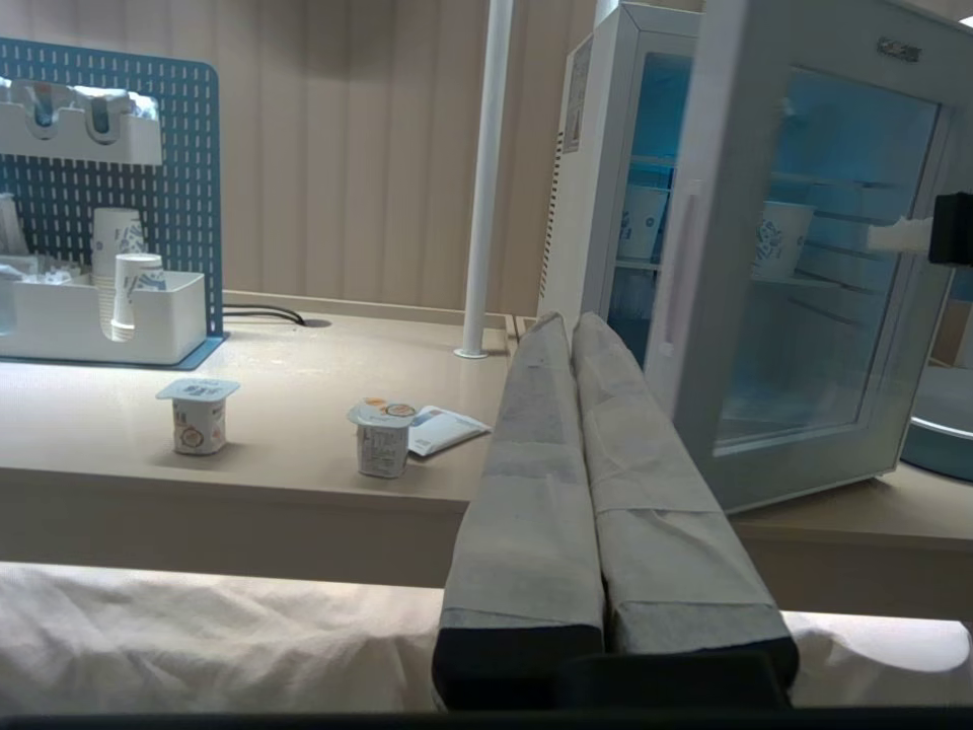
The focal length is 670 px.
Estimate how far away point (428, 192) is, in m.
1.21
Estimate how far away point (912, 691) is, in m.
0.83
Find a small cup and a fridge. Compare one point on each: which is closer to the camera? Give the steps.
Small cup: at (383, 419), depth ≈ 63.3 cm
Fridge: at (761, 140), depth ≈ 49.0 cm
Compare the depths: 49.0 < 63.3
Closer to the camera: fridge
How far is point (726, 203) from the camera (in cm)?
49.5
